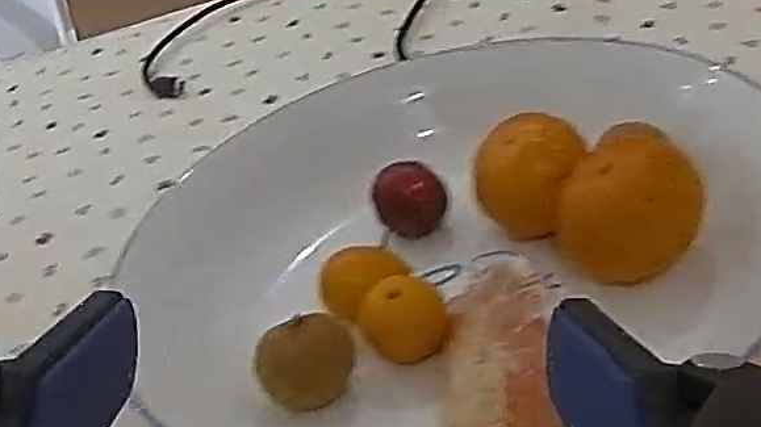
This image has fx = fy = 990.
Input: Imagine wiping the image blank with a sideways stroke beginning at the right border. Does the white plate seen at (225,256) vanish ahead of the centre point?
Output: no
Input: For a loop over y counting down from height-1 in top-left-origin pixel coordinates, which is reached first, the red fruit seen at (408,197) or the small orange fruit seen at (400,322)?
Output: the small orange fruit
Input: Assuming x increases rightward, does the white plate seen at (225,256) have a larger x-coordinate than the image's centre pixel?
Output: no
